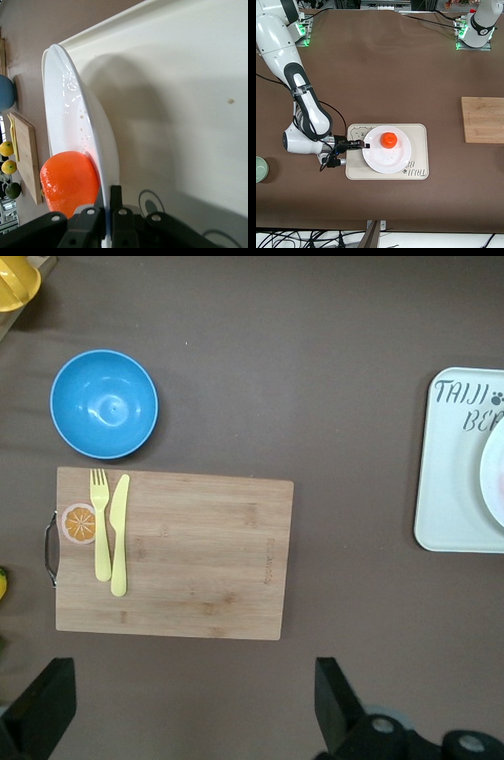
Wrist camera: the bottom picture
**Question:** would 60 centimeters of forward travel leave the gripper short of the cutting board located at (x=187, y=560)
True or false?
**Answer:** false

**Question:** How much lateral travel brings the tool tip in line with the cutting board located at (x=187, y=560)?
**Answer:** left by 4.0 centimeters

